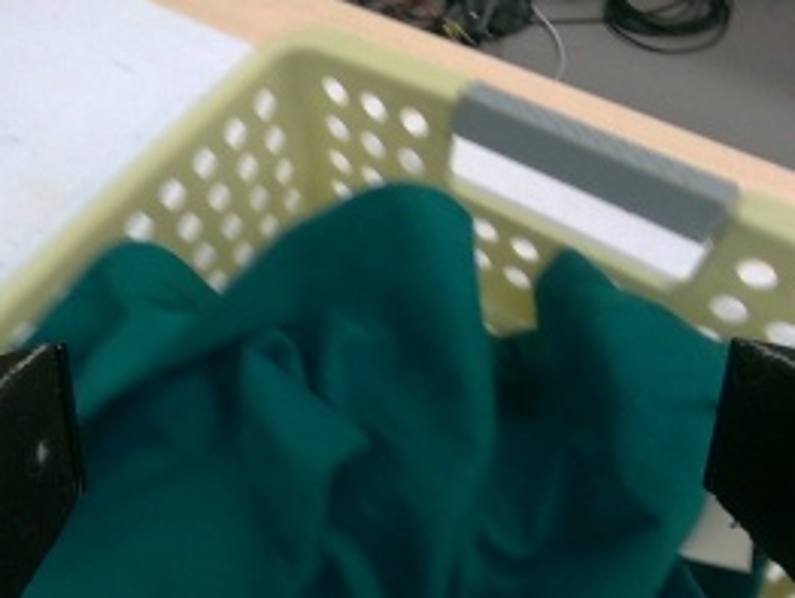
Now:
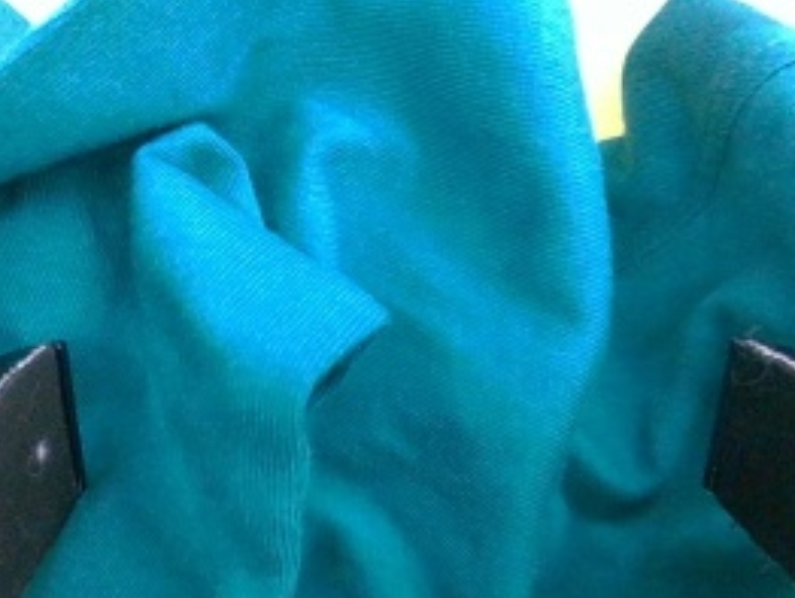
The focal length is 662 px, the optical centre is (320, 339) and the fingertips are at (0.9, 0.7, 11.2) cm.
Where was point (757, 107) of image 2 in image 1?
[585, 331]
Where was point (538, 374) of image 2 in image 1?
[453, 478]
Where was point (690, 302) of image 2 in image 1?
[561, 435]
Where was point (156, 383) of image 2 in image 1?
[247, 469]
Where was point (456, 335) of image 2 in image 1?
[410, 452]
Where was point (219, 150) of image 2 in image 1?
[285, 344]
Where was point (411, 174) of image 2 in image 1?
[390, 357]
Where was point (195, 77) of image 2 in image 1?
[275, 303]
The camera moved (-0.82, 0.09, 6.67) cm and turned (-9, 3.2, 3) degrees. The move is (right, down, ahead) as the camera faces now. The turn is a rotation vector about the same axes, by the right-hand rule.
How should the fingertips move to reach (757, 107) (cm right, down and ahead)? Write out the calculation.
Match in image 1: (585, 331)
Lens distortion: small
Corrected for the turn = (585, 331) rotated by (9, -3.2, -3) degrees = (543, 214)
Parallax in x = 543 - 757 = -214 px
Pixels from centre = 543 - 320 = 223 px
Depth = (focal length * move right - pixels from centre * move ahead) / parallax = (662 * (-0.82) - 223 * 6.67) / (-214) = (-542.84 - 1487.41) / (-214) = -2030.25 / (-214) = 9.5 cm
Right of the camera = (x - centre x) * depth / focal length = (757 - 320) * 9.5 / 662 = 6.3 cm
Down from the camera = (y - centre y) * depth / focal length = (107 - 339) * 9.5 / 662 = -3.3 cm
Offset = (right, down, depth) - fingertips = (6.3, -3.3, 9.5) - (0.9, 0.7, 11.2) = (5.4, -4.0, -1.7) cm
If I closed now, would that point be between the fingertips? no
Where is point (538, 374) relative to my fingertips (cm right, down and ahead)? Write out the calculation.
Match in image 1: (453, 478)
Lens distortion: small
Corrected for the turn = (453, 478) rotated by (9, -3.2, -3) degrees = (417, 365)
Parallax in x = 417 - 538 = -121 px
Pixels from centre = 417 - 320 = 97 px
Depth = (focal length * move right - pixels from centre * move ahead) / parallax = (662 * (-0.82) - 97 * 6.67) / (-121) = (-542.84 - 646.99) / (-121) = -1189.83 / (-121) = 9.8 cm
Right of the camera = (x - centre x) * depth / focal length = (538 - 320) * 9.8 / 662 = 3.2 cm
Down from the camera = (y - centre y) * depth / focal length = (374 - 339) * 9.8 / 662 = 0.5 cm
Offset = (right, down, depth) - fingertips = (3.2, 0.5, 9.8) - (0.9, 0.7, 11.2) = (2.3, -0.2, -1.4) cm
If I closed now, would that point be between the fingertips? maybe
